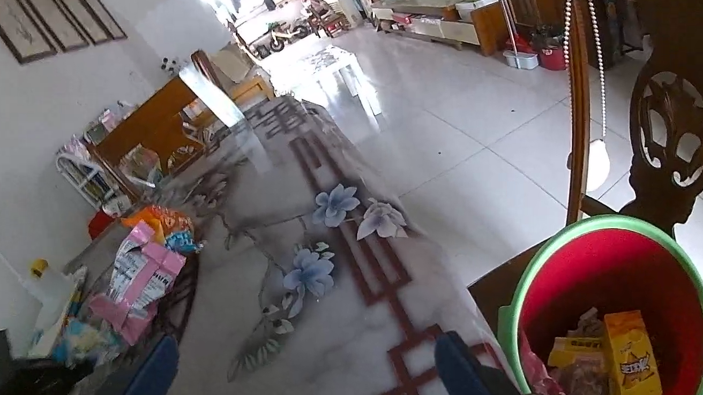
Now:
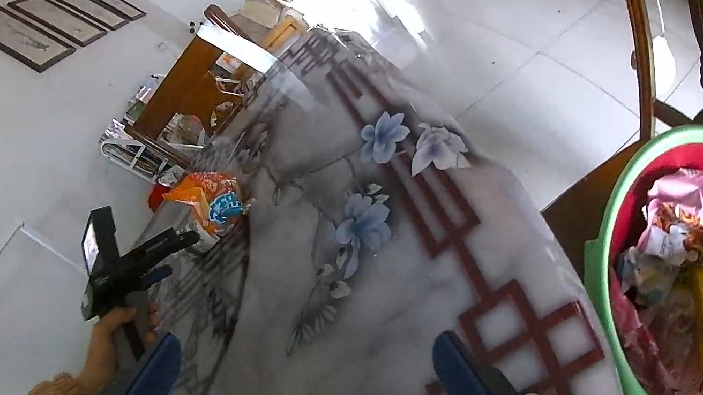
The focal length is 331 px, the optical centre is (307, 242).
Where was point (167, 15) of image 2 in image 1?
[146, 45]
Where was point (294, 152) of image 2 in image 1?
[250, 205]
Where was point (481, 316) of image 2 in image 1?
[407, 351]
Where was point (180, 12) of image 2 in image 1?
[159, 46]
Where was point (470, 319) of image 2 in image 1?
[398, 353]
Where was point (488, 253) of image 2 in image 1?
[416, 304]
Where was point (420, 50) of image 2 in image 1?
[373, 131]
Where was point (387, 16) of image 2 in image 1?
[348, 93]
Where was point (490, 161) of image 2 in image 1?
[425, 236]
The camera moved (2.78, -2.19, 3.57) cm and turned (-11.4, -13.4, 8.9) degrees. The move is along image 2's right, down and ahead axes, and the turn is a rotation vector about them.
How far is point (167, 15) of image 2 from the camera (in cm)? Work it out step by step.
In image 1: (146, 45)
Lens distortion: too large to triangulate
Depth ≈ 266.4 cm
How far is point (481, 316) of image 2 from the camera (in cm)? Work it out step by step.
In image 1: (407, 351)
Lens distortion: too large to triangulate
Depth ≈ 15.9 cm
